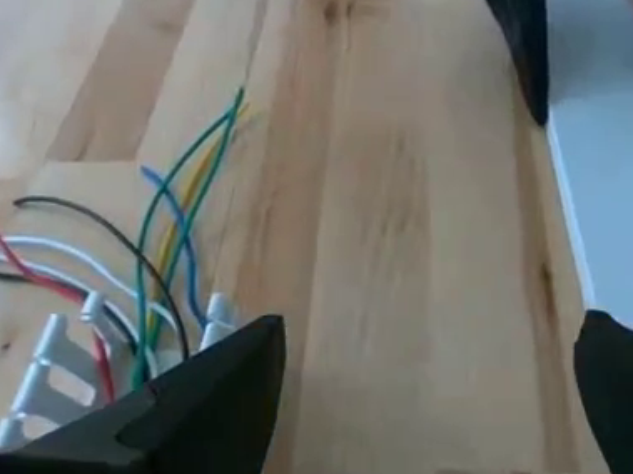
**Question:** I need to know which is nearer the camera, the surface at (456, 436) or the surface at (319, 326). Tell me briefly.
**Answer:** The surface at (456, 436) is closest.

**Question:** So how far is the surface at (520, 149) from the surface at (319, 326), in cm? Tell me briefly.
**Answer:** They're about 11.3 cm apart.

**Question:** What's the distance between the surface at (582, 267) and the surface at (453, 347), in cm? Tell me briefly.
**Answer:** Somewhere around 5.5 cm.

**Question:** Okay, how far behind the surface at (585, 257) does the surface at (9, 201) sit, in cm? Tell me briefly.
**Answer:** Approximately 7.0 cm.

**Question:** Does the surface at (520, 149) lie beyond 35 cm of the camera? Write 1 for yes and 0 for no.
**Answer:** 0

